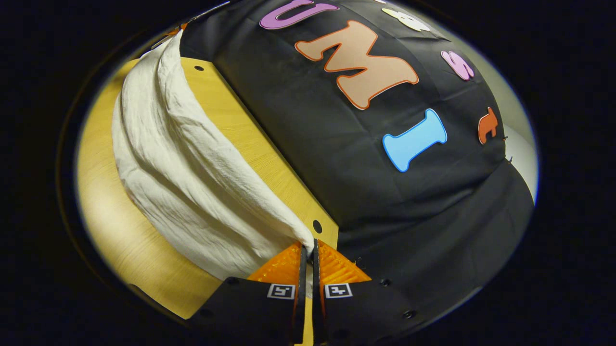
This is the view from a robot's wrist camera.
- In this image, which is closer: the spot at pixel (314, 100) or the spot at pixel (340, 234)? Answer in a sentence.
- Looking at the spot at pixel (314, 100) and the spot at pixel (340, 234), the camera sits closer to the spot at pixel (314, 100).
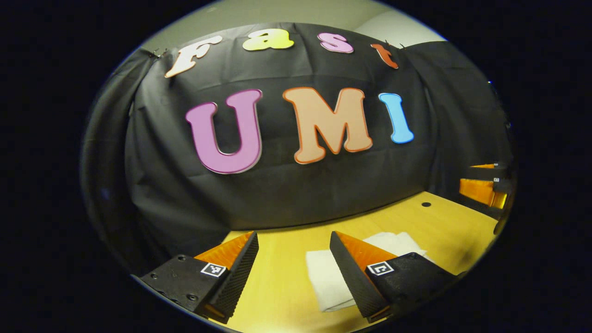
- In this image, which is closer: the spot at pixel (240, 270) or the spot at pixel (307, 170)? Answer in a sentence.
- Looking at the spot at pixel (240, 270) and the spot at pixel (307, 170), the camera sits closer to the spot at pixel (240, 270).
